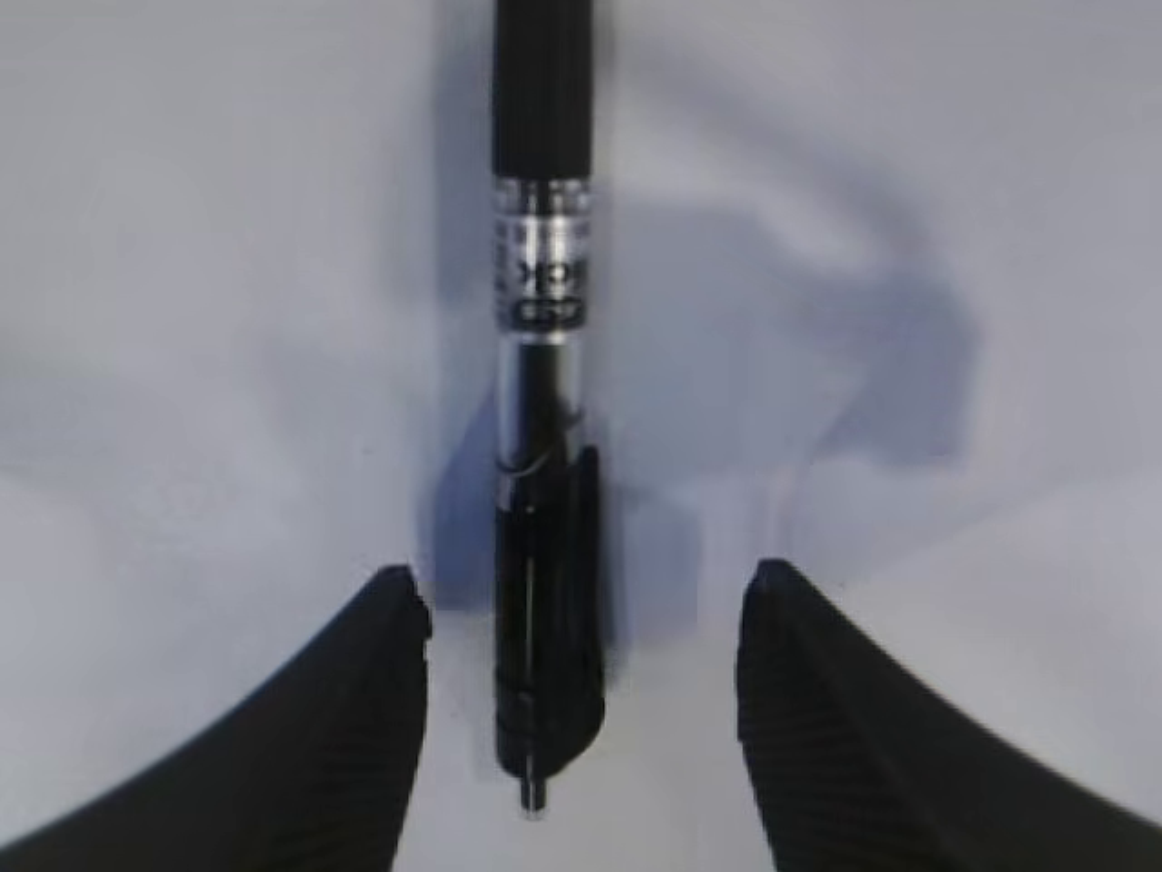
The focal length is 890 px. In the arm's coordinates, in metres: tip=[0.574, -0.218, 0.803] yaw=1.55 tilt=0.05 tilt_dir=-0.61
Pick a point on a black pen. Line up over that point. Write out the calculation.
Black pen: at (545, 364)
Spot straight below the gripper: (576, 587)
Offset right in the image ≈ -0.005 m
Offset up in the image ≈ 0.032 m
Image right, in the arm's axes = (cos(yaw), sin(yaw)) = (cos(1.55), sin(1.55)) = (0.021, 1.000)
Image up, in the arm's axes = (-sin(yaw), cos(yaw)) = (-1.000, 0.021)
Move = offset right * image right + offset up * image up = -0.005 * (0.021, 1.000) + 0.032 * (-1.000, 0.021) = (-0.032, -0.004) m
New position = tip + move = (0.574, -0.218) + (-0.032, -0.004) = (0.542, -0.222) m
Length of the move = sqrt((-0.032)^2 + (-0.004)^2) = 0.032 m
Lined up before the move (within 0.02 m)? 0.032 >= 0.02, so no
